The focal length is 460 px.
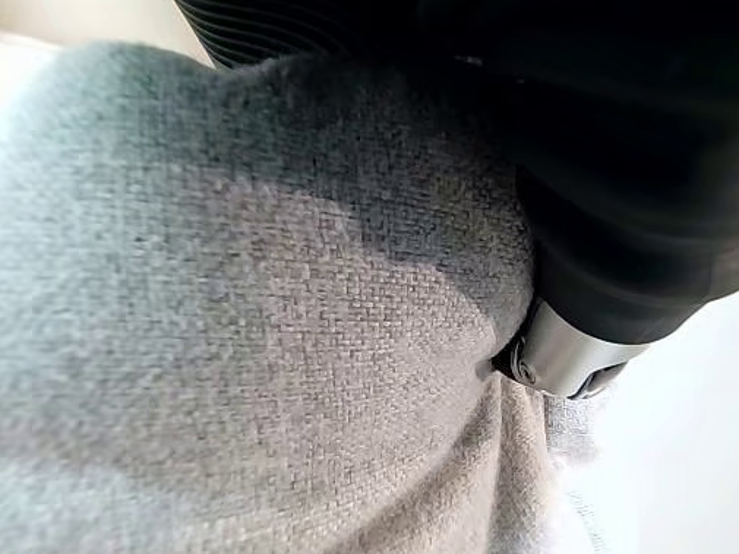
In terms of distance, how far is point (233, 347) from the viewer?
6.9cm

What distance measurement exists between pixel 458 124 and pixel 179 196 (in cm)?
4.1

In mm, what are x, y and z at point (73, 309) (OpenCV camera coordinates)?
(-39, 5, 66)

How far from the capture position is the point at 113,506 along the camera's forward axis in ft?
0.219

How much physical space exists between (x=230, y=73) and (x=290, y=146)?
0.52 inches

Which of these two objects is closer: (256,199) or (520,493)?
(256,199)

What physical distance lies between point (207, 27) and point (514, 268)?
64mm

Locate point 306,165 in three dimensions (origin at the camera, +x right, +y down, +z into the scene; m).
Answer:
(-0.009, -0.016, 0.070)

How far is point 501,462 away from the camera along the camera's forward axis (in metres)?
0.093

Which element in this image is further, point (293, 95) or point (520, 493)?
point (520, 493)

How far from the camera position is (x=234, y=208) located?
0.070 meters

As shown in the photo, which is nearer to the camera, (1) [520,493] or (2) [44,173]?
(2) [44,173]

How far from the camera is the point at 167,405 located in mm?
67

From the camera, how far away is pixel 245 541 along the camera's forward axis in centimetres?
7.2

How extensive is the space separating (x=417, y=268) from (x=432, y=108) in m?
0.024

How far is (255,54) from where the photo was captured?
81 millimetres

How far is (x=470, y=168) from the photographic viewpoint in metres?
0.066

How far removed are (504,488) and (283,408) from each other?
5.3 centimetres

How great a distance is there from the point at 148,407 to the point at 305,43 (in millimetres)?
59

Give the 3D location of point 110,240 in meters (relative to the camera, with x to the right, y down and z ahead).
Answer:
(-0.035, -0.005, 0.068)

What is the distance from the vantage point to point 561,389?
0.085 m
